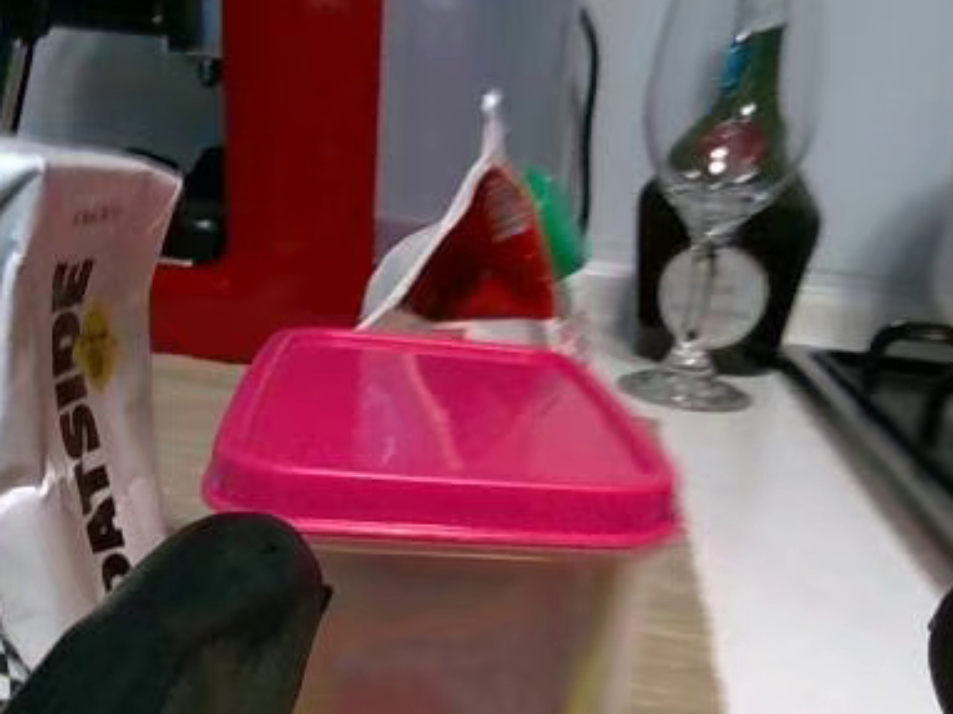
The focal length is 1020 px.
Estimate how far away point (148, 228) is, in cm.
17.2
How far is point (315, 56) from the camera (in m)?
0.382
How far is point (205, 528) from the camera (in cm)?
9.1
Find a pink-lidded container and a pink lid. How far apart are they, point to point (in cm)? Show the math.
Pink-lidded container: at (482, 503), depth ≈ 12.2 cm
Pink lid: at (315, 450), depth ≈ 12.7 cm
Gap across the image ≈ 2.2 cm
Depth gap = 12.7 − 12.2 = 0.5 cm
Straight-line distance = √(gap across the image² + depth gap²) = √(2.2² + 0.5²) = 2.3 cm
